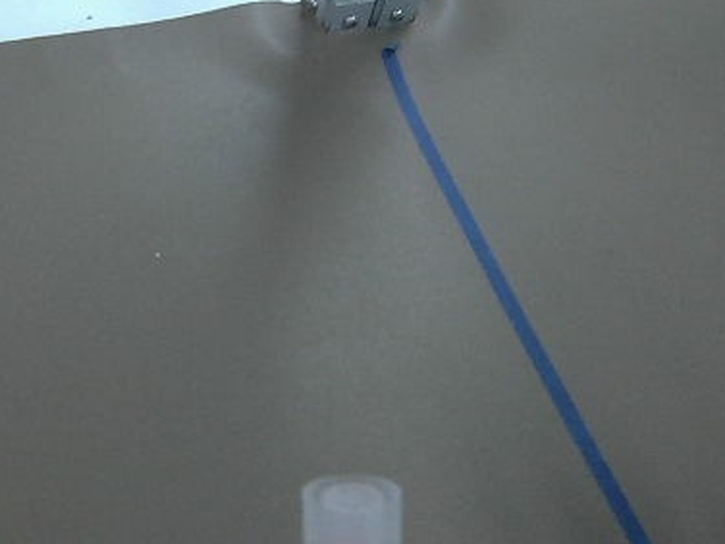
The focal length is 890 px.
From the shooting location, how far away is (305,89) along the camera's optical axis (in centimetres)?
52.1

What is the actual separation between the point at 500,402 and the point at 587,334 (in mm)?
67

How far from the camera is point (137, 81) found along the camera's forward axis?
0.494 meters

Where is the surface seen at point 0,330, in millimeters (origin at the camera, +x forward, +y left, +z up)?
(403, 167, -27)

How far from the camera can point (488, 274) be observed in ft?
1.598

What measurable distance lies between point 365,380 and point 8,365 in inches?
6.55

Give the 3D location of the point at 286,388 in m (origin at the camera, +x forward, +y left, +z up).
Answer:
(0.425, 0.036, -0.055)

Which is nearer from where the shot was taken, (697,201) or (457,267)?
(457,267)

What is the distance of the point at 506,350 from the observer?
0.466 metres

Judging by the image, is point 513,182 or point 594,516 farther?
point 513,182

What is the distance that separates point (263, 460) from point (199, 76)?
0.746 ft

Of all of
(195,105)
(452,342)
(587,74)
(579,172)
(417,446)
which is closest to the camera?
(417,446)

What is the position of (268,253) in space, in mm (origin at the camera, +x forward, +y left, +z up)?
(460, 48, 9)

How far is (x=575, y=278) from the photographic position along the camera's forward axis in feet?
1.643

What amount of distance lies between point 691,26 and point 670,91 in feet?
0.240

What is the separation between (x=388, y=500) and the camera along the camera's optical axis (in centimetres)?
14.3

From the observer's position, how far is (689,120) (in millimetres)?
587

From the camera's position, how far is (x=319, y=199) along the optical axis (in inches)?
19.06

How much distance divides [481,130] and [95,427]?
0.932 feet

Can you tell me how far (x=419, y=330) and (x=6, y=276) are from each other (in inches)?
8.05

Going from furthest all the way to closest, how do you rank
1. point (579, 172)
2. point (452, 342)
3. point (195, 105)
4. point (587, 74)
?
1. point (587, 74)
2. point (579, 172)
3. point (195, 105)
4. point (452, 342)

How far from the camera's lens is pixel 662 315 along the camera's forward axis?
50.2cm

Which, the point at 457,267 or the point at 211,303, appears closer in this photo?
the point at 211,303
